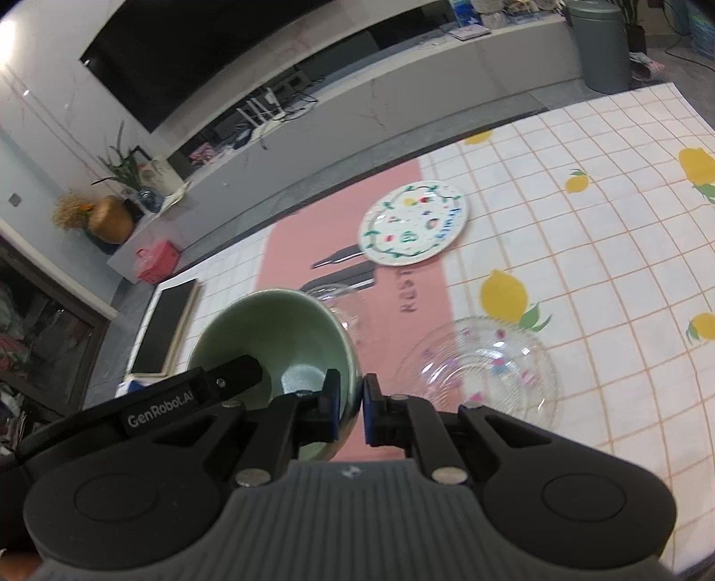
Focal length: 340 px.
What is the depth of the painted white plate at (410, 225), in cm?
43.5
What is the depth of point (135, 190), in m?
1.691
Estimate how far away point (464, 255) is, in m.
0.354
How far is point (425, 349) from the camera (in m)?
0.319
